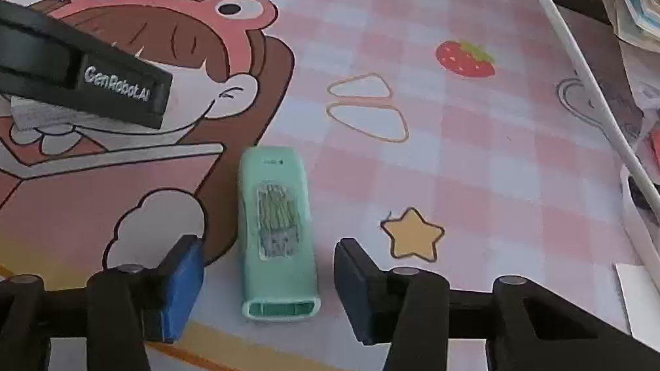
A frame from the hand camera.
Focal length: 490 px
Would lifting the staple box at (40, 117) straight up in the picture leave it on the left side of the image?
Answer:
yes
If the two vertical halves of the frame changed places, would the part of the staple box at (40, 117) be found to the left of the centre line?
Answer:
no
